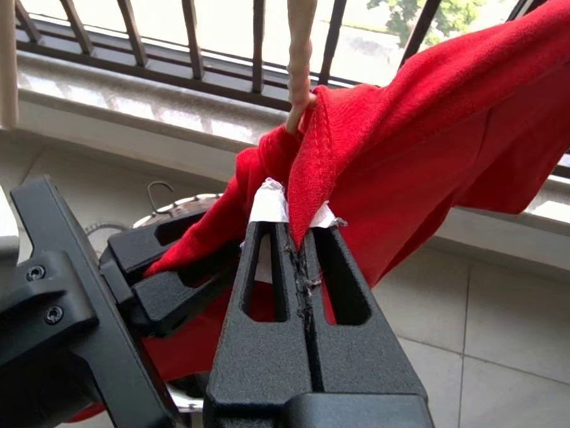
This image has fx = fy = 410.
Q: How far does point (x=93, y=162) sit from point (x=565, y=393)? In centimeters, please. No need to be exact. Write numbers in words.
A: One hundred twenty-six centimetres.
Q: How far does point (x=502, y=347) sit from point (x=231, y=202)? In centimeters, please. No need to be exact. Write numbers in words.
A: Ninety-eight centimetres.
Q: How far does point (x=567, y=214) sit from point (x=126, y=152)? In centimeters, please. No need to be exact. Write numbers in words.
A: Ninety-eight centimetres.
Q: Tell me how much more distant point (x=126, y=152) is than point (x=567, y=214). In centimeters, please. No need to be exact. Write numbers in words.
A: Twenty-three centimetres.
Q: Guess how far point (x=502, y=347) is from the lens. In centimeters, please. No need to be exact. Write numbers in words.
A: Ninety-four centimetres.
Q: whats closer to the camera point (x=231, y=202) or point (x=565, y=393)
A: Point (x=231, y=202).
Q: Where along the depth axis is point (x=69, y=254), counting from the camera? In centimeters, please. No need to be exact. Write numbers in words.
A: Fifteen centimetres.
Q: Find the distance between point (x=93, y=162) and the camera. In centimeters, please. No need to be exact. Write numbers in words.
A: One hundred eleven centimetres.
